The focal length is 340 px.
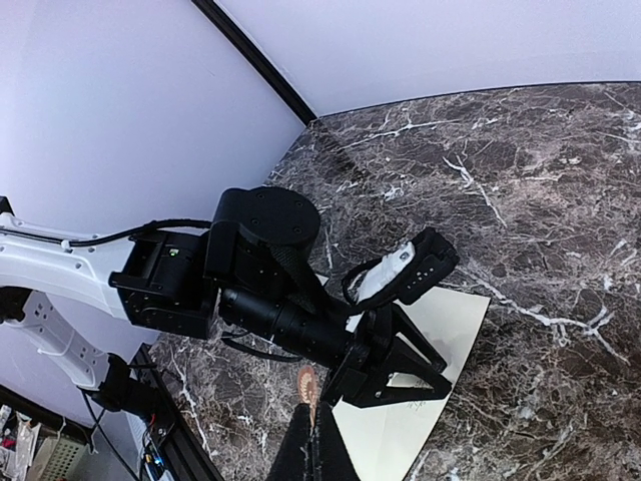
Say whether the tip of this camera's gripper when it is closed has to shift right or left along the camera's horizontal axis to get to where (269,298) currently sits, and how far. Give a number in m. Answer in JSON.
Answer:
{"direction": "left", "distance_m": 0.031}

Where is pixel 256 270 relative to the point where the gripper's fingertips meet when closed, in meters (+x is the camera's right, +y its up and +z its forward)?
(-0.036, 0.033, 0.129)

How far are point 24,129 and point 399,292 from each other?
735 mm

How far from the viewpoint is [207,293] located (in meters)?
0.25

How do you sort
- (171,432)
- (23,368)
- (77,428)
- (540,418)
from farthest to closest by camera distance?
(77,428)
(23,368)
(171,432)
(540,418)

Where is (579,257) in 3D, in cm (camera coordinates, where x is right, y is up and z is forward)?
(25.7, -1.5, 26.0)

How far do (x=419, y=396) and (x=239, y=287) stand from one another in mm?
170

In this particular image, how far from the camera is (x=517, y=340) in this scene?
10.29 inches

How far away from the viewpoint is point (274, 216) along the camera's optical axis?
8.58 inches

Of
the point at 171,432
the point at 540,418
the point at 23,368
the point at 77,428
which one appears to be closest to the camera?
the point at 540,418

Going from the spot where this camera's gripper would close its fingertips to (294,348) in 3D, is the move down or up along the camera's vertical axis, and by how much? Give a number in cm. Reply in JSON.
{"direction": "down", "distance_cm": 3.2}

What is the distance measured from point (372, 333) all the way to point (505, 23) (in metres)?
0.49

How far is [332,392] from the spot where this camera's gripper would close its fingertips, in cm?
15.7

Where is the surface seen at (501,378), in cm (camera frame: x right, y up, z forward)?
(16.5, -11.9, 25.1)

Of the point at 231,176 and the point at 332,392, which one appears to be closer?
the point at 332,392

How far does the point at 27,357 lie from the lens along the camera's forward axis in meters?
0.54

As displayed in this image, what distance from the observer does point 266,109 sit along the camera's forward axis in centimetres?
84.5

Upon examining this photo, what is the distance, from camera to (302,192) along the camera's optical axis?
0.66 meters

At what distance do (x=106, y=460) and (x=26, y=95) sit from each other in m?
0.77

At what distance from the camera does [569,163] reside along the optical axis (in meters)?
0.32

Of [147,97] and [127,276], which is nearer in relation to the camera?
[127,276]

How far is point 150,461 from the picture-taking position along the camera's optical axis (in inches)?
17.73

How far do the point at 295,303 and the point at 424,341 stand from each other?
0.12 m

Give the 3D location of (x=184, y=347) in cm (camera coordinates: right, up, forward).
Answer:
(-23.7, -19.9, 59.4)

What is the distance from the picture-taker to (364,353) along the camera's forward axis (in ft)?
0.74

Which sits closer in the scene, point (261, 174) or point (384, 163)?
point (384, 163)

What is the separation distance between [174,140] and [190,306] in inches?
22.86
